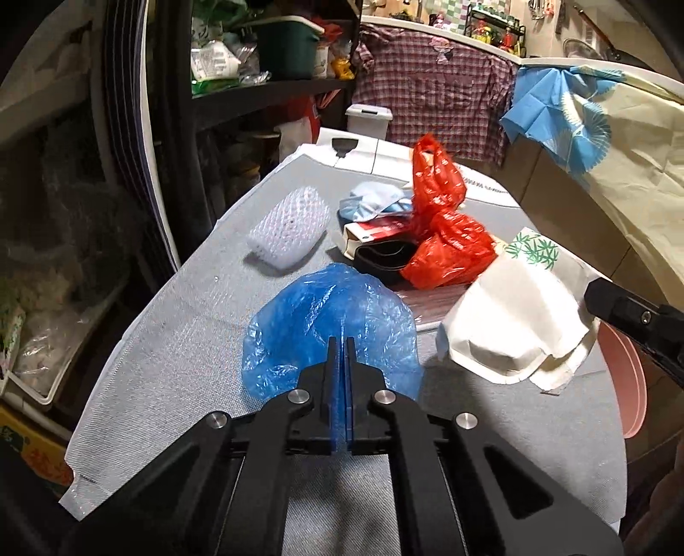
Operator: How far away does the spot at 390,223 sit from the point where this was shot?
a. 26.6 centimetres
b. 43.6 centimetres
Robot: a. 26.6 centimetres
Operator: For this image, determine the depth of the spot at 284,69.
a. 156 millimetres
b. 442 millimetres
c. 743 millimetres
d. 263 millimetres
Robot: b. 442 millimetres
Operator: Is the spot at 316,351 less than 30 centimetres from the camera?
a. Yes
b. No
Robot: a. Yes
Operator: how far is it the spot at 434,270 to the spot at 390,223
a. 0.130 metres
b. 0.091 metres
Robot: b. 0.091 metres
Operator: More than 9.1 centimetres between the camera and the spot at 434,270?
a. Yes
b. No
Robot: a. Yes
